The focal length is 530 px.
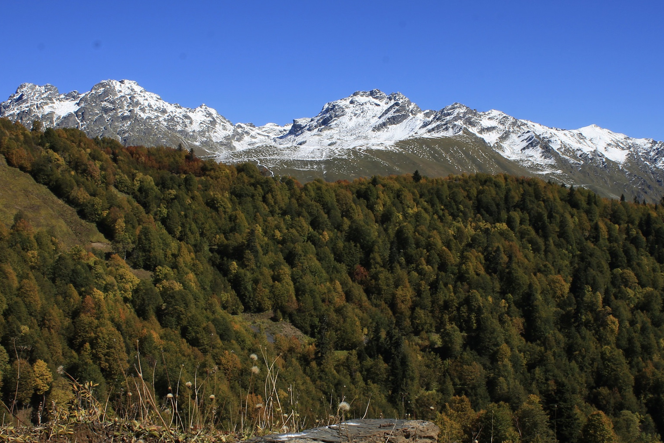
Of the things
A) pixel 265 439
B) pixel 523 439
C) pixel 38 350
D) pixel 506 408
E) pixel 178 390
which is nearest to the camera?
pixel 265 439

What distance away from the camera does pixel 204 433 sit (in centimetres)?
935

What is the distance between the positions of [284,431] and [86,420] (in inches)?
144

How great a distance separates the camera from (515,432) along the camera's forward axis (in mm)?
44649

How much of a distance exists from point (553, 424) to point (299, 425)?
183 feet

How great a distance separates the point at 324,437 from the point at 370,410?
58945mm

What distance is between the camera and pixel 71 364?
72122mm

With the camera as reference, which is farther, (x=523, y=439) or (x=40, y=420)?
(x=523, y=439)

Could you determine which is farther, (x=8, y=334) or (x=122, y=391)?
(x=8, y=334)

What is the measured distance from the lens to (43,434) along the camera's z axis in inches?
348

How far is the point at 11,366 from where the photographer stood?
218 ft

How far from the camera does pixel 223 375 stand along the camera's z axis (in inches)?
1188

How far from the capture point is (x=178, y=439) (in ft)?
28.9

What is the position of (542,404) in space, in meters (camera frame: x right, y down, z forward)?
(30.43, 26.42, 75.92)

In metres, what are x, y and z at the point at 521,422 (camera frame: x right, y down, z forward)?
(20.61, 21.88, 57.00)

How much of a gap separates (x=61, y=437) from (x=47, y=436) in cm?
24

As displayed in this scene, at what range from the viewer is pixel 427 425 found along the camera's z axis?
30.2 ft

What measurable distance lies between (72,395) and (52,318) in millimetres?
77724

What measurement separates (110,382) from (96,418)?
6892cm

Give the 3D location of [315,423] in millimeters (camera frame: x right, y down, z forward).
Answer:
(-337, 4250, 11021)

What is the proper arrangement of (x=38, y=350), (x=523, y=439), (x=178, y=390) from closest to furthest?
(x=178, y=390) < (x=523, y=439) < (x=38, y=350)

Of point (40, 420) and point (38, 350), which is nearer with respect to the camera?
point (40, 420)

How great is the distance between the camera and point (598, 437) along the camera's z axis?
201 ft
